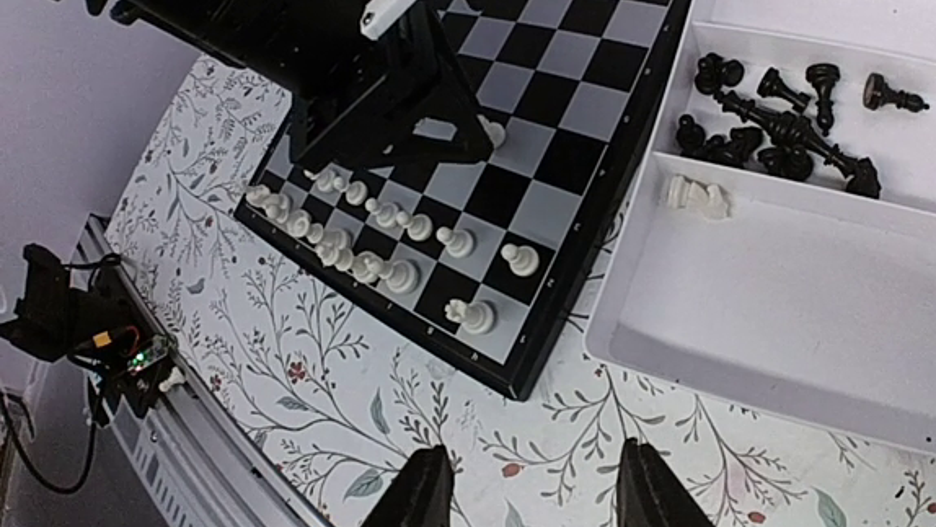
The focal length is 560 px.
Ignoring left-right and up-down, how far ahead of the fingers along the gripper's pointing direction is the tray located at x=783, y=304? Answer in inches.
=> 5.2 in
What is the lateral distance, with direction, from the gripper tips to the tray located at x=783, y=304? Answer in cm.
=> 12.2 cm to the right
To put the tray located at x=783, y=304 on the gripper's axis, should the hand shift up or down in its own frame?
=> down
